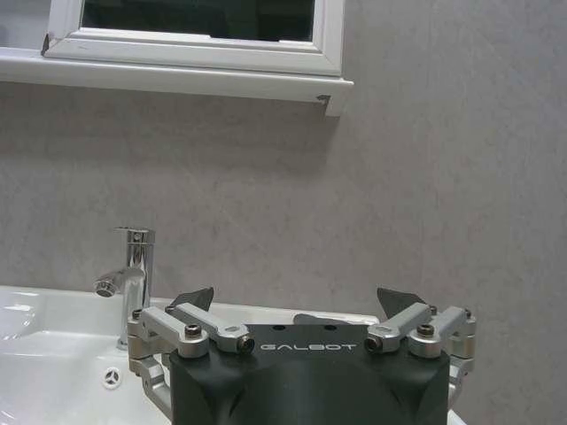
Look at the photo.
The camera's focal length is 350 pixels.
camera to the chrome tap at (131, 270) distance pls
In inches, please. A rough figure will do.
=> The camera is 21 inches from the chrome tap at (131, 270).
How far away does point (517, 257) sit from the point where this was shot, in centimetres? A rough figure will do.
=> Estimated at 63 centimetres.
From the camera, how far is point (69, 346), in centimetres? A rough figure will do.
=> Roughly 55 centimetres from the viewpoint.
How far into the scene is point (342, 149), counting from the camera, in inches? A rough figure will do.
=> It's 26 inches away.
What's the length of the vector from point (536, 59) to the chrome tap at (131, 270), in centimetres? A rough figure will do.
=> Roughly 82 centimetres in a straight line.
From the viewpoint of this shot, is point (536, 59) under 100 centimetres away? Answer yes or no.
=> yes
